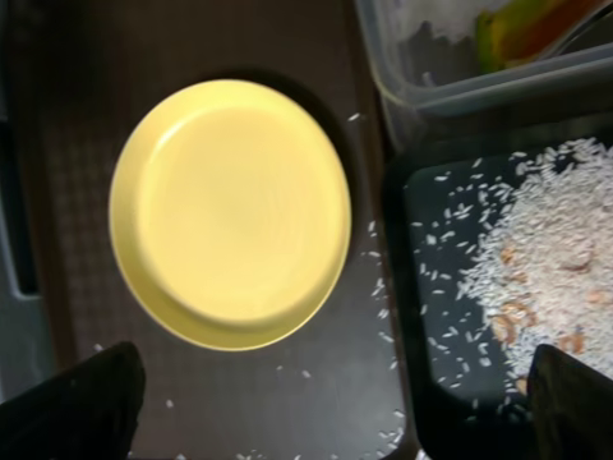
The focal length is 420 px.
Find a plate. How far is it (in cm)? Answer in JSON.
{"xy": [230, 212], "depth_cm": 30.0}
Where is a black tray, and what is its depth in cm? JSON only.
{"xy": [464, 432], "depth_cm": 26.4}
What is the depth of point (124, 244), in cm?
31.3
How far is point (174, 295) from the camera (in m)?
0.316
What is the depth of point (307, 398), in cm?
29.6
